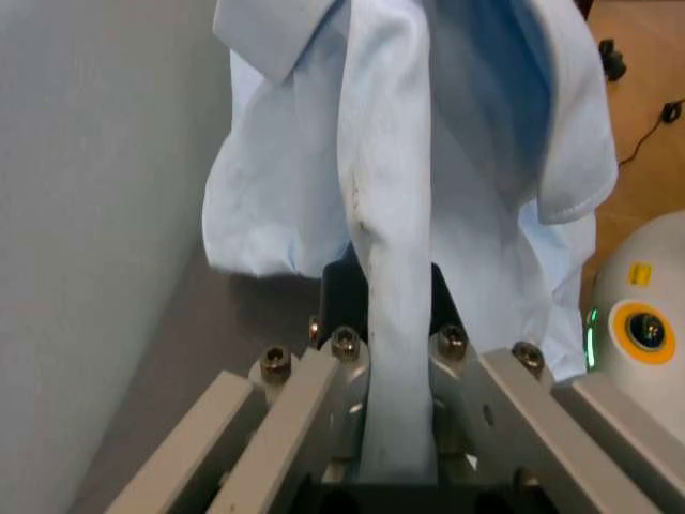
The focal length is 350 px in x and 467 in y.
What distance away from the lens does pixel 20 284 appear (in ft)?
1.39

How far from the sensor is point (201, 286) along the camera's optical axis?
1.927 ft

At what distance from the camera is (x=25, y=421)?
17.33 inches

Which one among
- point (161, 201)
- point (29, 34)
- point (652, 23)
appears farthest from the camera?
point (652, 23)

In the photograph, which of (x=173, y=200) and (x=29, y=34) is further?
(x=173, y=200)

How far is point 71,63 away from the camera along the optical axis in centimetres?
44.9

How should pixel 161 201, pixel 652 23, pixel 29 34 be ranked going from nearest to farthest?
pixel 29 34 < pixel 161 201 < pixel 652 23

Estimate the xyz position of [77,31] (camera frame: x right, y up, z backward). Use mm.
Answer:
(-347, 227, -455)

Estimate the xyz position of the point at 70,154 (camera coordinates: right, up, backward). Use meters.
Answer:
(-0.355, 0.104, -0.454)

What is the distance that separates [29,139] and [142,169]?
142 mm

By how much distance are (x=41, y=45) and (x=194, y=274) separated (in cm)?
30.6

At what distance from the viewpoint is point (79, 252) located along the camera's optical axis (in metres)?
0.47

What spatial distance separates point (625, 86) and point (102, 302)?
142.2cm

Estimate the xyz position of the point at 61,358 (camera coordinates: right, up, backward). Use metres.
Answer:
(-0.379, -0.100, -0.469)

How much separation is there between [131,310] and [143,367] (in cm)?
7.3

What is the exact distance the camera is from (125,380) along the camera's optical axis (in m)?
0.55

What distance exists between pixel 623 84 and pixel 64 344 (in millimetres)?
1471

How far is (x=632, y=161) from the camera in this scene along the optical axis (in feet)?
3.12

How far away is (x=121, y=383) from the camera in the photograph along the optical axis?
1.790 feet

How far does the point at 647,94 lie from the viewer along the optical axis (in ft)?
3.33

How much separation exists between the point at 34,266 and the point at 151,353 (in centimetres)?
18.6

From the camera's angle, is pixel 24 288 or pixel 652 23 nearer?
pixel 24 288

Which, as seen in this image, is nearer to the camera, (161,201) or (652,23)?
(161,201)
